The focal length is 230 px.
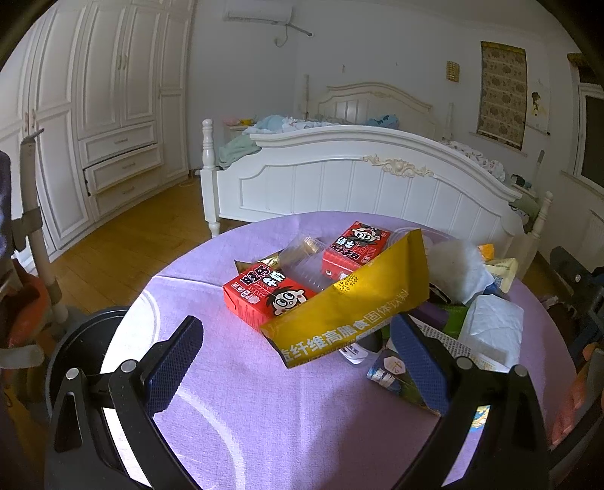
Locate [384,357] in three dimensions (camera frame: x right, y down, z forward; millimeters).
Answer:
(65, 78, 151)

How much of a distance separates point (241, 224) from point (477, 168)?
1408mm

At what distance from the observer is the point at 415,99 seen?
215.2cm

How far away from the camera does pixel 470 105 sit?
1.865 metres

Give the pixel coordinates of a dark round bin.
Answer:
[76, 358]

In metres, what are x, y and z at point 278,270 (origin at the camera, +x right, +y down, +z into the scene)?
(-0.020, 0.021, 0.256)

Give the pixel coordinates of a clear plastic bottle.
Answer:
(302,256)

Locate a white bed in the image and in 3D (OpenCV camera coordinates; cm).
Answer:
(359, 185), at (28.2, -30.1, 99.6)

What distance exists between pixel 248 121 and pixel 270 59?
99.6cm

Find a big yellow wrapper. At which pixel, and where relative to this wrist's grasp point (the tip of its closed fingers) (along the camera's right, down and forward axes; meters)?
[351,309], offset (0.040, 0.006, 0.030)

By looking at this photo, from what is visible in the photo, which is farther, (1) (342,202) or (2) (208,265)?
(1) (342,202)

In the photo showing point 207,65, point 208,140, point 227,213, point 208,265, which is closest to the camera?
point 208,265

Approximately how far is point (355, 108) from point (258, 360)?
3037mm

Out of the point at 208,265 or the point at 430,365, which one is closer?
the point at 430,365

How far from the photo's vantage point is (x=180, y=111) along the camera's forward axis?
1963 mm

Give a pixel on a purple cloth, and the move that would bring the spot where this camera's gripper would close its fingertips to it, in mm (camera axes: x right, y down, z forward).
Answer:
[264, 407], offset (-22, 76, 8)

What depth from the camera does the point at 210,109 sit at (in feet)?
7.316

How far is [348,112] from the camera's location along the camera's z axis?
8.167ft

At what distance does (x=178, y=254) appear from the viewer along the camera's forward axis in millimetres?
1205

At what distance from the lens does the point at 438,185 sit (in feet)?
2.895

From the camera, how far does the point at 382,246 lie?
24.9cm

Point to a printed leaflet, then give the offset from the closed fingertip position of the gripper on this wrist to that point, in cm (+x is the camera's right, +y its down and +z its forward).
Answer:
(393, 377), offset (7.2, 5.8, 1.3)

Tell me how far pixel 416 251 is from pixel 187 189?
2384 mm
